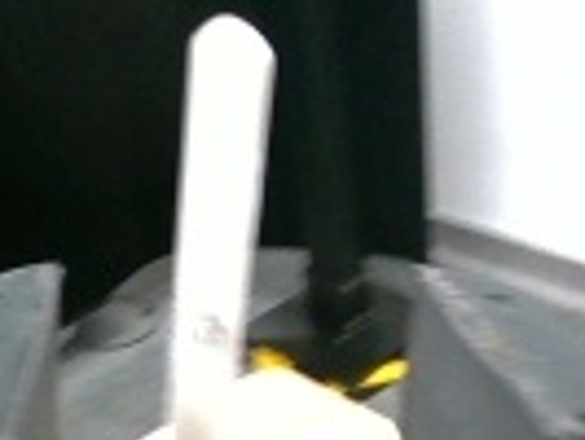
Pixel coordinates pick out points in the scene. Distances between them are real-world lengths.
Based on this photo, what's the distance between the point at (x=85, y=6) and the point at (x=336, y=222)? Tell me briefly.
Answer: roughly 55 centimeters
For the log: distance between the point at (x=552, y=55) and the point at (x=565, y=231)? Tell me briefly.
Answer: Somewhere around 33 centimeters.
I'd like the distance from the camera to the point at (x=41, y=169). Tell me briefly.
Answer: 157 centimeters.
